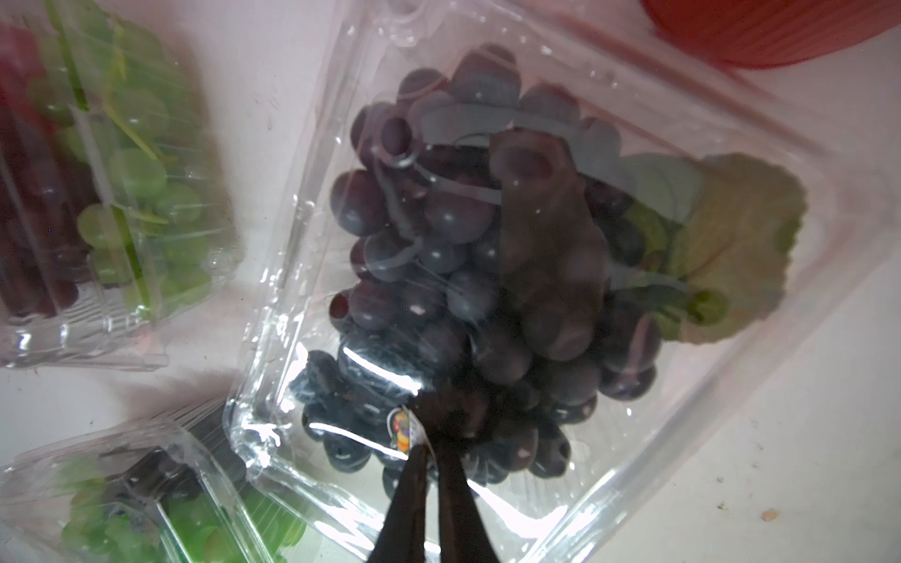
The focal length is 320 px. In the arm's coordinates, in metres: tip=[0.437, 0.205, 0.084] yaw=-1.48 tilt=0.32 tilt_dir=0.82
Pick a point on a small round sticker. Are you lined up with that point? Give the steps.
Small round sticker: at (402, 428)
Going straight down, the gripper lands at: (467, 352)
Gap right in the picture ~ -0.011 m
Gap up in the picture ~ 0.008 m (measured parallel to the ground, though from here the point appears below the landing spot)
Picture right, in the arm's axes = (cos(yaw), sin(yaw)) = (cos(-1.48), sin(-1.48)) = (0.091, -0.996)
Picture up, in the arm's axes = (-sin(yaw), cos(yaw)) = (0.996, 0.091)
Move = gap right * picture right + gap up * picture up = -0.011 * (0.091, -0.996) + 0.008 * (0.996, 0.091) = (0.007, 0.012) m
New position = tip + move = (0.437, 0.205) + (0.007, 0.012) = (0.444, 0.217) m
Length of the move = sqrt(0.007**2 + 0.012**2) = 0.014 m
Lined up (within 0.02 m)? 0.014 < 0.02, so yes
